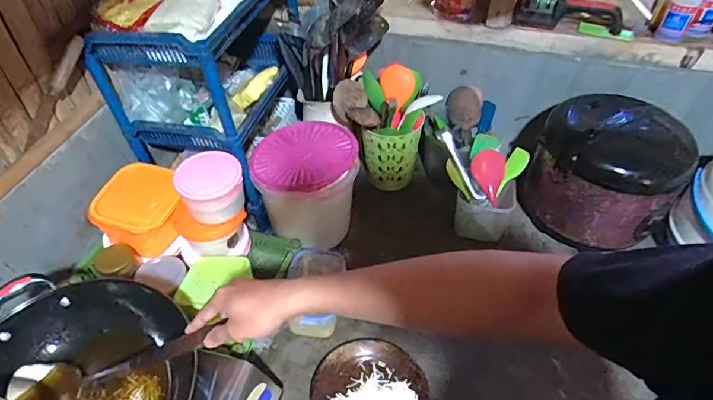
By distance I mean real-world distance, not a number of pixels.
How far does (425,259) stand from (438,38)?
2.388 feet

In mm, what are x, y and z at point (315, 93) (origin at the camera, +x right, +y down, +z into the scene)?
(-88, -228, 981)

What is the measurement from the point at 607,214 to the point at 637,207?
4.8cm

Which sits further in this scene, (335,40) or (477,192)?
(477,192)

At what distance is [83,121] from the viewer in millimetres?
822

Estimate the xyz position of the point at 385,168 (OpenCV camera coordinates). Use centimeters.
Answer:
(6.6, -7.2, 104.9)

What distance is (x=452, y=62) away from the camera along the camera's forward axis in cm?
104.4

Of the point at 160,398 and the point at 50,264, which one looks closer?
the point at 160,398

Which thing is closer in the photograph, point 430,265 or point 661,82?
point 430,265

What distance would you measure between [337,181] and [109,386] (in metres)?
0.484

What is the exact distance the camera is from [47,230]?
30.65 inches

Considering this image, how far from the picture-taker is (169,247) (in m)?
0.843

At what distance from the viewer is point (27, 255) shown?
29.32 inches

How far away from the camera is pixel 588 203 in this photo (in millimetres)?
865

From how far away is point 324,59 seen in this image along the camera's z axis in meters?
0.960

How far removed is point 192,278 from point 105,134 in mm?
347

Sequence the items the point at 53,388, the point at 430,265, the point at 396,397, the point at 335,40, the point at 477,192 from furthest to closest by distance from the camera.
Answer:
the point at 477,192 → the point at 335,40 → the point at 396,397 → the point at 53,388 → the point at 430,265

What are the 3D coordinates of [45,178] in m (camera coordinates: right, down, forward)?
(-0.526, -0.036, 0.752)

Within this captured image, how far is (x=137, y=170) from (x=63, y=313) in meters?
0.311

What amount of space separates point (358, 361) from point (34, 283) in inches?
20.23

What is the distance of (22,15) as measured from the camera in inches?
26.40

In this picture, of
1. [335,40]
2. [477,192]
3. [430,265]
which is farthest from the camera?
[477,192]

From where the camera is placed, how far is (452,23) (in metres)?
1.011
